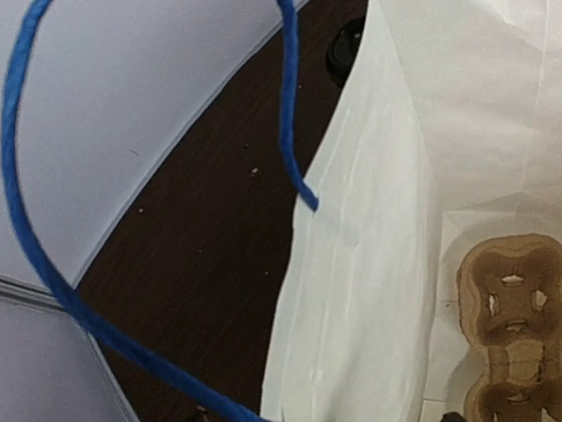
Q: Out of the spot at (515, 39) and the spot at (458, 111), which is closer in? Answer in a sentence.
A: Looking at the spot at (515, 39) and the spot at (458, 111), the camera sits closer to the spot at (515, 39).
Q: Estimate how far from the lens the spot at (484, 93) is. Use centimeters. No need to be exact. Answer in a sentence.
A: Relative to the camera, the spot at (484, 93) sits at a depth of 19 cm.
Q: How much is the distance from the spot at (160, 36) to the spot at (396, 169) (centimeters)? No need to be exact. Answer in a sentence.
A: The distance of the spot at (160, 36) from the spot at (396, 169) is about 48 cm.
